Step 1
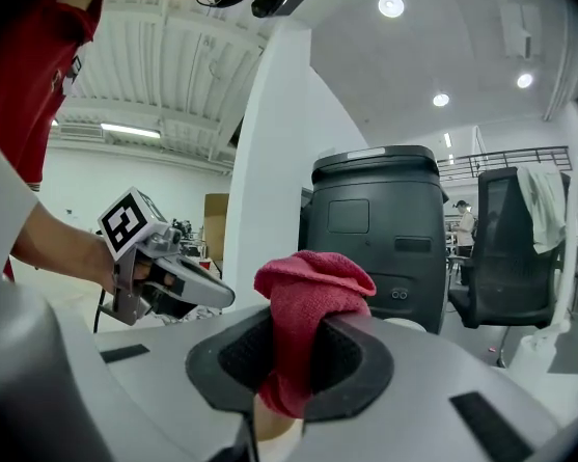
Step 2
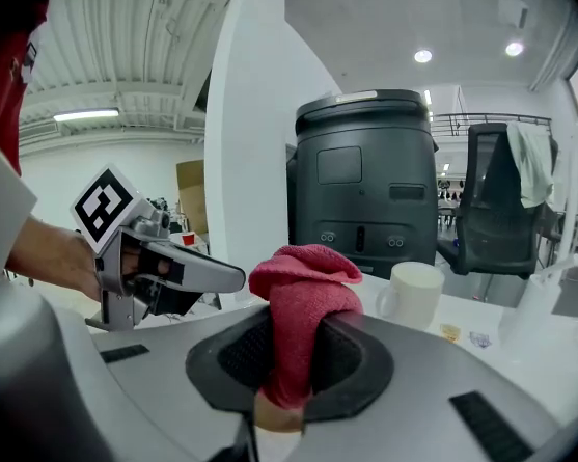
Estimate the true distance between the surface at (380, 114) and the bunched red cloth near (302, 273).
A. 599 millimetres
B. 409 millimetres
A
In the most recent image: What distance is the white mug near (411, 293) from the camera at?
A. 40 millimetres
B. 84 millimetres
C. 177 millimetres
C
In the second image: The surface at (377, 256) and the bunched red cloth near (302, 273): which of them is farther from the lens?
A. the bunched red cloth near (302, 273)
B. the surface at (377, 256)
B
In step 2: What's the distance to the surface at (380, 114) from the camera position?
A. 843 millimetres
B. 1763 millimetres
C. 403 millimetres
C
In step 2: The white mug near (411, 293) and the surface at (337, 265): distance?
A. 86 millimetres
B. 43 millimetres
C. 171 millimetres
C
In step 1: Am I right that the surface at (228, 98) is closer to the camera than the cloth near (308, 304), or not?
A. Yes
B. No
B
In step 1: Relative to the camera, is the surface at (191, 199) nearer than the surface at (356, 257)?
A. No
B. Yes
A
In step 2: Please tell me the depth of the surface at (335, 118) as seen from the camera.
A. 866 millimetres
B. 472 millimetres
B
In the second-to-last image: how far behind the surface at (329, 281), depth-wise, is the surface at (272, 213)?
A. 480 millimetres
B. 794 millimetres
A
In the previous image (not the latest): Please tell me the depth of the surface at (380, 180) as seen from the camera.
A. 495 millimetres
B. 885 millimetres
A
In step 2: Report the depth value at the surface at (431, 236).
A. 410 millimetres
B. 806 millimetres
A
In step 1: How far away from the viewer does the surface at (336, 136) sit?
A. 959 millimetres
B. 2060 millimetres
B
